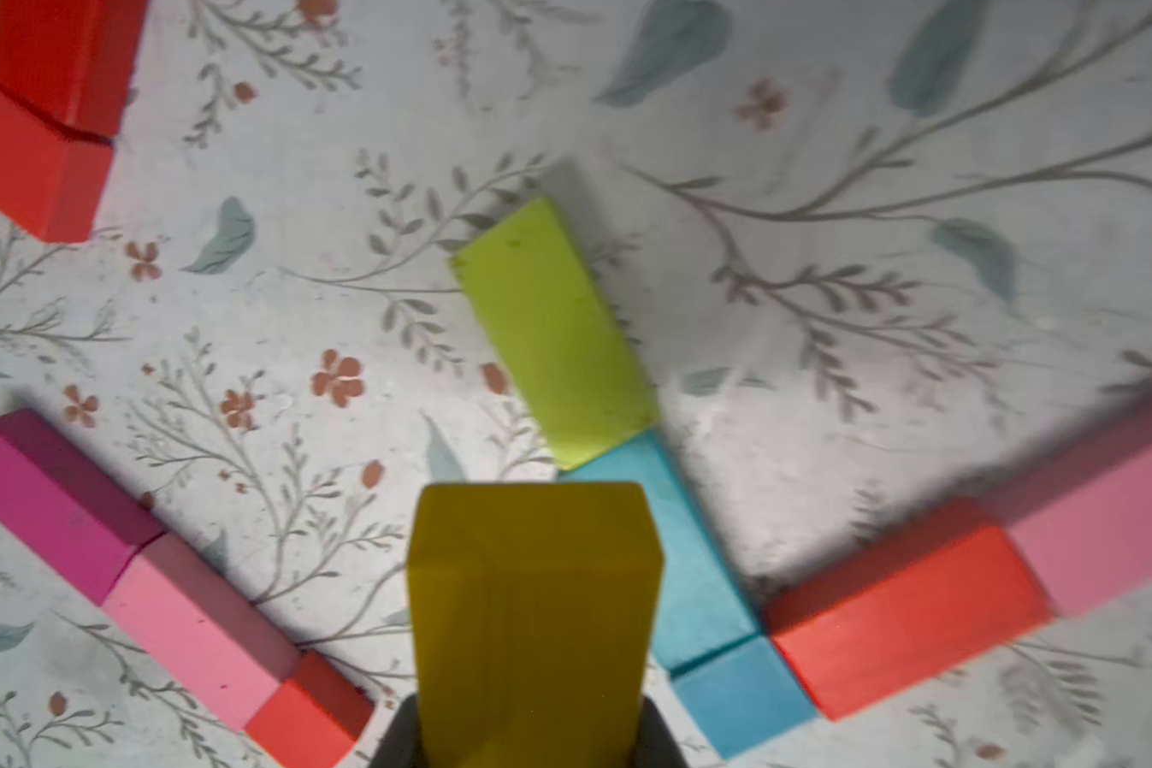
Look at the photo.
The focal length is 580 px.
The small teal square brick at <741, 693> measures 2.9 centimeters across.
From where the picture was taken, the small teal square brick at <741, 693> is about 15.7 centimeters away.
